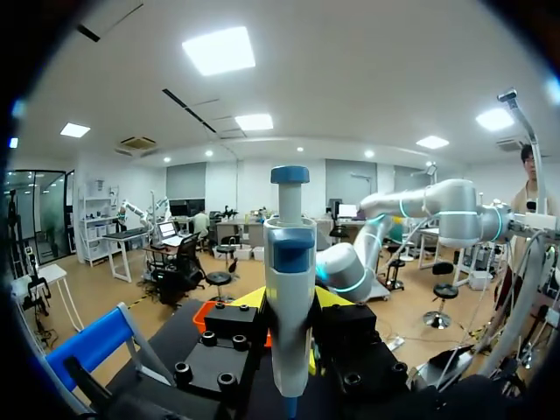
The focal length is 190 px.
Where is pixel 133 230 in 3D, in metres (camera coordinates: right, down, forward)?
(-2.894, 0.208, 2.548)

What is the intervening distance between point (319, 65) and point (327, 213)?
4295mm

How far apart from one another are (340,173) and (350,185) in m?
0.471

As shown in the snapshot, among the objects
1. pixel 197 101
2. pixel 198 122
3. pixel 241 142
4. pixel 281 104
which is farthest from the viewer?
pixel 241 142

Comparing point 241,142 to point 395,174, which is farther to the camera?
point 395,174

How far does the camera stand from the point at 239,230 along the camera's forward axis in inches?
161.34

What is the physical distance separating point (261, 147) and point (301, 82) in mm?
2574

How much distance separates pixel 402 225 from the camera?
2229 mm

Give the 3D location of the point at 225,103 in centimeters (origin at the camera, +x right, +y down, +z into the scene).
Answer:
(-89.7, -162.4, 212.7)

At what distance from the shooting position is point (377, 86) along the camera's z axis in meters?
1.591

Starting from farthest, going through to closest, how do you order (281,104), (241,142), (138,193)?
(138,193) → (241,142) → (281,104)

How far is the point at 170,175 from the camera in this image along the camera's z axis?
5.274 metres

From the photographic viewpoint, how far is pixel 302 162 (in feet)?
17.225

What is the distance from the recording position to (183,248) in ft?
4.811

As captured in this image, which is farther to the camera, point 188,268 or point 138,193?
point 138,193

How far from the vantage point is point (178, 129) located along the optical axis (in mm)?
2658

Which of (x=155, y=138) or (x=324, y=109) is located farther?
(x=155, y=138)

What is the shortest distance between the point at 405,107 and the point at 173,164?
20.592 feet

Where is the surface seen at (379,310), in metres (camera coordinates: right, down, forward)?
(1.078, 1.089, 1.848)

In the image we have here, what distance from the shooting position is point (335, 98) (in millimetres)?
2062

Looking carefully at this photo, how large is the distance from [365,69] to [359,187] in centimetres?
427.4

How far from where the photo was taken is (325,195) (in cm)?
535.0

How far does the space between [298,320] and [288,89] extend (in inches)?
96.69
